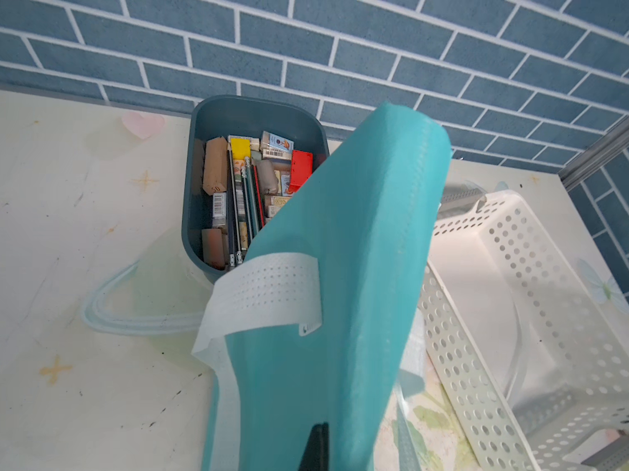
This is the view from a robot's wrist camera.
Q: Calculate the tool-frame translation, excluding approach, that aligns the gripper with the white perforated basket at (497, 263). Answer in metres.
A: right: 0.268 metres and down: 0.109 metres
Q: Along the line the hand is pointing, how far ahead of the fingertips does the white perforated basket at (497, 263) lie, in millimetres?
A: 343 millimetres
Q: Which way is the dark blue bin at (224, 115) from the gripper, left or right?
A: left
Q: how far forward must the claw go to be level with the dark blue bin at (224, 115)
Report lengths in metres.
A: 0.358 metres
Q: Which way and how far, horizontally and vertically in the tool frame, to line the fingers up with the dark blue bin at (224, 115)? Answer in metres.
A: left: 0.142 metres and up: 0.089 metres
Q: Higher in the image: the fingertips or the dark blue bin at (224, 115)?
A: the dark blue bin at (224, 115)
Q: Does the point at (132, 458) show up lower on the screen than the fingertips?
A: yes
